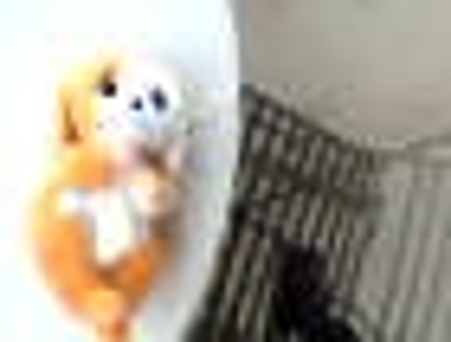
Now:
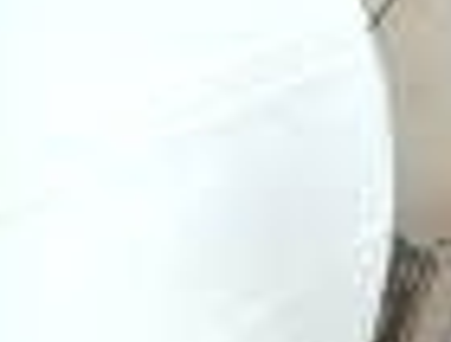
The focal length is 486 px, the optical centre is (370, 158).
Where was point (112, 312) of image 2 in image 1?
out of view
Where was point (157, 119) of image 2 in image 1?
out of view
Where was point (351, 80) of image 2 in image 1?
out of view
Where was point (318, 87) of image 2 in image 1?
out of view
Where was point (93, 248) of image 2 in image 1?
out of view
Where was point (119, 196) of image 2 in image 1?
out of view
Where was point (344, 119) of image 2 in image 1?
out of view
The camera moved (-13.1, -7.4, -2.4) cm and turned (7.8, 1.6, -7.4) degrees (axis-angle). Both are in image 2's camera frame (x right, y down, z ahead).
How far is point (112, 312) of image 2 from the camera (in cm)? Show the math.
In image 1: out of view, so can't triangulate
Depth by eye ~ 30.4 cm
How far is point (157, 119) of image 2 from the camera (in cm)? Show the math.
In image 1: out of view, so can't triangulate
Depth by eye ~ 34.3 cm
